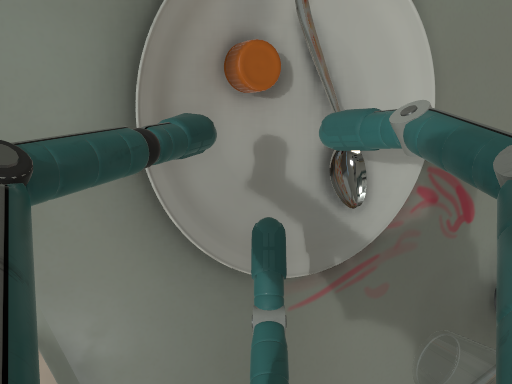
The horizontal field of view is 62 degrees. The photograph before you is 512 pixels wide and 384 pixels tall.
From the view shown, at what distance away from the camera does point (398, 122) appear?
130 mm

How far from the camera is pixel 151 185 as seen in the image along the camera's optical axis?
23.6cm

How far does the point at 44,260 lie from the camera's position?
21.9 centimetres

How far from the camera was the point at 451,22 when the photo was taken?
0.310 m

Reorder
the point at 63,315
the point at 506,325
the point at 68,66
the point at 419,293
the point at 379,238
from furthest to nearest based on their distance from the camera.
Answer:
the point at 419,293 > the point at 379,238 > the point at 63,315 > the point at 68,66 > the point at 506,325

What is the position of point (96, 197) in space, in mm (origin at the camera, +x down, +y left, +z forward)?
(3, 84, 225)

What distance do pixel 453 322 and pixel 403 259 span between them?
0.307 feet

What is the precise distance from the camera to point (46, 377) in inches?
41.96

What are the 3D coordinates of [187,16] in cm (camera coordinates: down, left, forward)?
(-8.8, 3.4, 21.4)

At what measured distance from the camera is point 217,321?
27.0 cm

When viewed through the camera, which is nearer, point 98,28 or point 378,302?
point 98,28

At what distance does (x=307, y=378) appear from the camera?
0.311 m

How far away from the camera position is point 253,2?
23.3cm

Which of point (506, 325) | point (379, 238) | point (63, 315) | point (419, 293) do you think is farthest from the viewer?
point (419, 293)

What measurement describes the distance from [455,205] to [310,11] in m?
0.200

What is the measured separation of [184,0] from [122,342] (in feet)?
0.618

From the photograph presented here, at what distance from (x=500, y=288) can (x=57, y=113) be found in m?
0.204

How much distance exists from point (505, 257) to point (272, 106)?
195 mm

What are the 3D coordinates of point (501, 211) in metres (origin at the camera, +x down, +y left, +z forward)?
(0.004, -0.046, 0.080)

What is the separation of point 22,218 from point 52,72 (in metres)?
0.152

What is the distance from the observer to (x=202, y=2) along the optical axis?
0.712 ft

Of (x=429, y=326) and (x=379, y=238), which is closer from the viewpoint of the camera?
(x=379, y=238)
